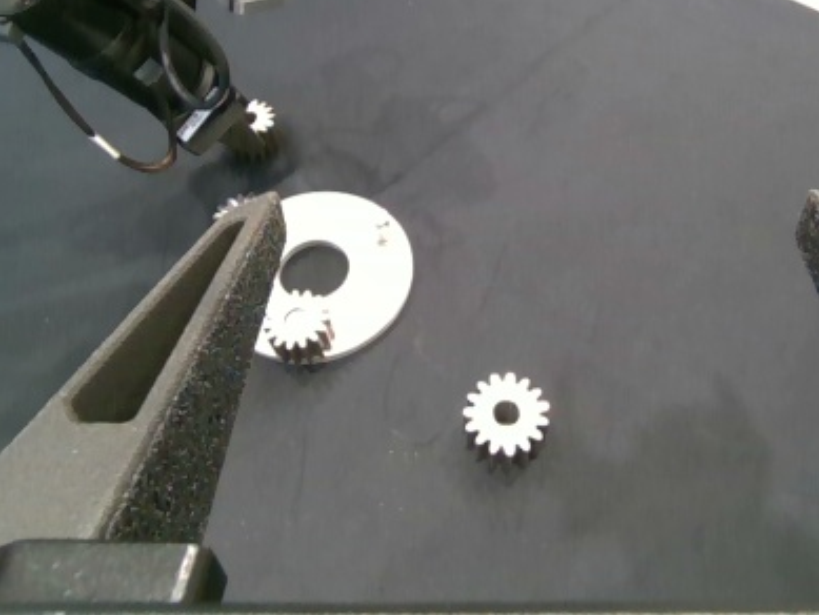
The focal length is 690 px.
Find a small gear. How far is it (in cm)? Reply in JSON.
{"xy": [504, 413], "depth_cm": 41.9}
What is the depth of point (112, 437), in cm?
7.4
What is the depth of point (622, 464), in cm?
41.7
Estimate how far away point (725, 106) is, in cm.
58.7
